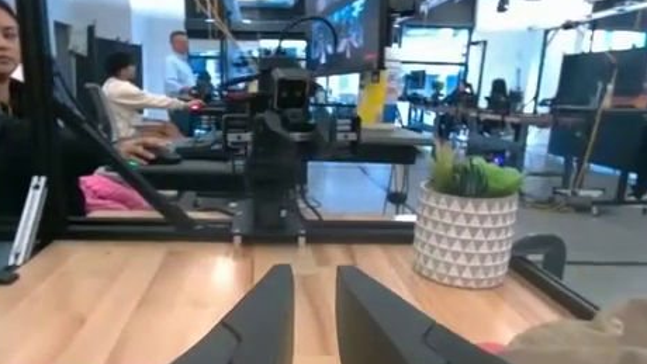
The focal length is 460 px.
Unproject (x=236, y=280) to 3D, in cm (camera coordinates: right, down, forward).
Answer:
(-11.7, 13.3, 60.1)

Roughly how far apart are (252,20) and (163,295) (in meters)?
5.048

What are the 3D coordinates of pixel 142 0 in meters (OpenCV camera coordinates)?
(-1.956, -1.959, 4.841)

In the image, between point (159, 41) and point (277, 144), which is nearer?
point (277, 144)

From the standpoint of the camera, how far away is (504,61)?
5.571 meters

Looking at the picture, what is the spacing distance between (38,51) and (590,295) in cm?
284.9

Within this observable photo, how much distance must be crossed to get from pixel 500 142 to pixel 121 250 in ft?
15.336

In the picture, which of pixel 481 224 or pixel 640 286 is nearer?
pixel 481 224

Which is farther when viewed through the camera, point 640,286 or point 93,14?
point 93,14

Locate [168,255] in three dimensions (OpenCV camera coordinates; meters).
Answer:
(-0.240, 0.112, 0.678)

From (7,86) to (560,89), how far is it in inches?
203.72

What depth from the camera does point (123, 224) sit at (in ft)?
2.471

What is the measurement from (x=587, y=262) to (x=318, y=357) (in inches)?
126.90

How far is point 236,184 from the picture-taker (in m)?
1.029

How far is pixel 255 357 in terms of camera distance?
0.199 feet

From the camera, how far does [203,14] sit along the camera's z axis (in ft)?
16.360

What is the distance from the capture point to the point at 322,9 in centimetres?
135.4

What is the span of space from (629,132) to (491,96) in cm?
128.2

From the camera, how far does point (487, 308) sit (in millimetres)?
574

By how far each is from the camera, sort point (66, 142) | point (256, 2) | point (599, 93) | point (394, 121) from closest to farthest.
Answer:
point (66, 142)
point (394, 121)
point (599, 93)
point (256, 2)

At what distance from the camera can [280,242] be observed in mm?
755

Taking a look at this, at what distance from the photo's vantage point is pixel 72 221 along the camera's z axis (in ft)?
2.395

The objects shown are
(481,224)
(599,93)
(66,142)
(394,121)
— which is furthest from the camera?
(599,93)
